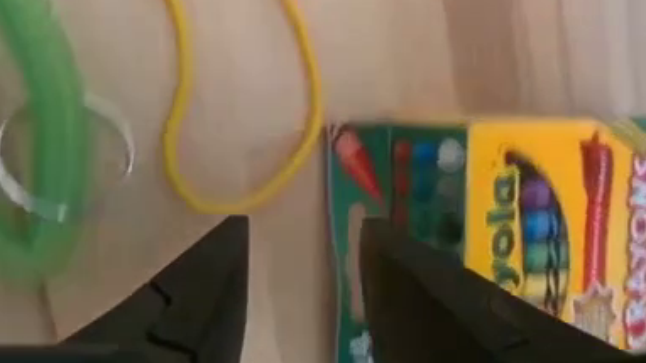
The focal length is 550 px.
Query: Operator question: how far should I jog the arm left/right and up/down to center on the crayon box at pixel column 521, row 247? I need it in cm. A rough figure will do. Positive means right and up.
Result: (+5, -1)
Query: What's the forward offset of the crayon box at pixel column 521, row 247 from the fingertips along the tool axis? I need it in cm. A rough figure will do.
Result: 1
